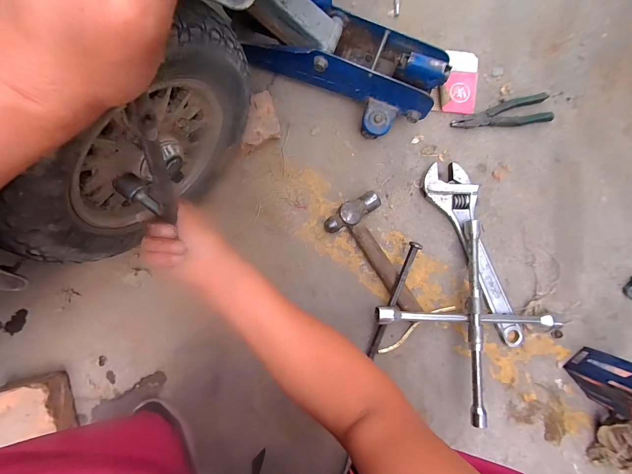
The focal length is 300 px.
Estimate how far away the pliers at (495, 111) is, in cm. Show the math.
Edge pixels: (449, 125), (554, 115)
True size across the view ~ 20.1 cm
Size in the image = sqrt((554 - 449)**2 + (125 - 115)**2) = 105 px
Distance = focal length * true size / size in the image = 300 * 20.1 / 105 = 57.4 cm
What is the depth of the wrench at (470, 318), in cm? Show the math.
Edge pixels: (375, 308), (485, 427)
True size across the view ~ 29.2 cm
Size in the image = sqrt((485 - 375)**2 + (427 - 308)**2) = 162 px
Distance = focal length * true size / size in the image = 300 * 29.2 / 162 = 54.1 cm
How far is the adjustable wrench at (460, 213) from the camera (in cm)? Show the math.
Edge pixels: (431, 165), (524, 340)
True size across the view ~ 36.9 cm
Size in the image = sqrt((524 - 431)**2 + (340 - 165)**2) = 198 px
Distance = focal length * true size / size in the image = 300 * 36.9 / 198 = 55.9 cm
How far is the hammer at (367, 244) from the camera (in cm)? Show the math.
Edge pixels: (331, 215), (422, 310)
True size across the view ~ 24.3 cm
Size in the image = sqrt((422 - 331)**2 + (310 - 215)**2) = 132 px
Distance = focal length * true size / size in the image = 300 * 24.3 / 132 = 55.2 cm
